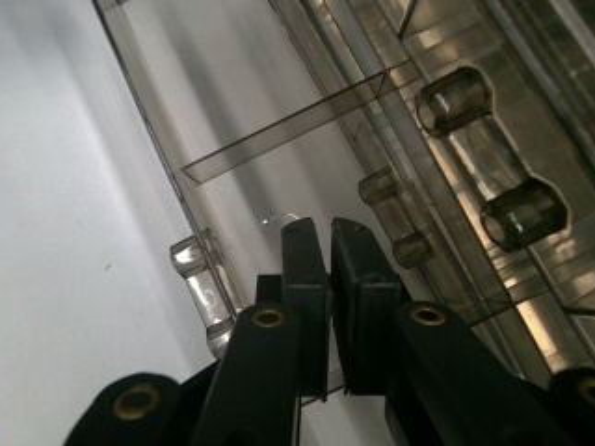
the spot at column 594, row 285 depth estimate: 7.5 cm.
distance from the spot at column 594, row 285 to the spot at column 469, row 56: 4.8 cm.
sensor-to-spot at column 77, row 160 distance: 16.5 cm.
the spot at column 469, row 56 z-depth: 7.6 cm.
